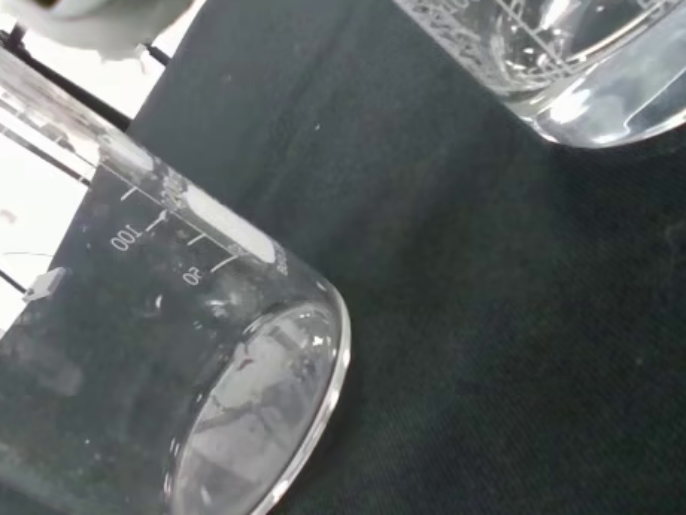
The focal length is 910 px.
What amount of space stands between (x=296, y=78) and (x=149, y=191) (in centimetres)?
16.0

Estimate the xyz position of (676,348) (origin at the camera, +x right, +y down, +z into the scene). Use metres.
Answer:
(0.041, 0.011, 0.112)

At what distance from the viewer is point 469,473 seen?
0.13 meters

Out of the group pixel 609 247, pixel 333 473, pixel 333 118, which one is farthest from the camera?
pixel 333 118

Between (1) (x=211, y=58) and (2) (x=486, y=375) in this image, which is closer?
(2) (x=486, y=375)

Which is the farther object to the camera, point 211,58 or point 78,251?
point 211,58

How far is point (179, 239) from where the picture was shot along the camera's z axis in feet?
0.52

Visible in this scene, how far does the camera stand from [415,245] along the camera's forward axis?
178 mm

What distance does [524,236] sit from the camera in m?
0.15

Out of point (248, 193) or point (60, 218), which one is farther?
point (248, 193)

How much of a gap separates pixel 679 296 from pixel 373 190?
0.334 feet

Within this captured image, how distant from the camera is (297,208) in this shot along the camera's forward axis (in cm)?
24.1

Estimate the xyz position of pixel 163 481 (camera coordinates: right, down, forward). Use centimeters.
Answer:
(-3.2, 4.0, 16.1)

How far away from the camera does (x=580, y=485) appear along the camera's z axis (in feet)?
0.36

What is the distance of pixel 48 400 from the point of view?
0.488 feet

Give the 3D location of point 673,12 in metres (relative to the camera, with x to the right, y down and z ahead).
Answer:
(0.044, -0.033, 0.124)

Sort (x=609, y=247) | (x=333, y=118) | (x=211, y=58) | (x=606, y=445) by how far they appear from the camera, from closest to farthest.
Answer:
1. (x=606, y=445)
2. (x=609, y=247)
3. (x=333, y=118)
4. (x=211, y=58)

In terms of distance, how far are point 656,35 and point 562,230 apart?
0.03 metres

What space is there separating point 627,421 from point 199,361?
0.08m

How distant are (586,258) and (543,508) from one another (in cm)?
3.9

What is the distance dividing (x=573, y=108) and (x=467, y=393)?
46mm

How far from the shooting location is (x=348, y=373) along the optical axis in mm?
170

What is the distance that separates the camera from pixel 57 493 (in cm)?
15.8
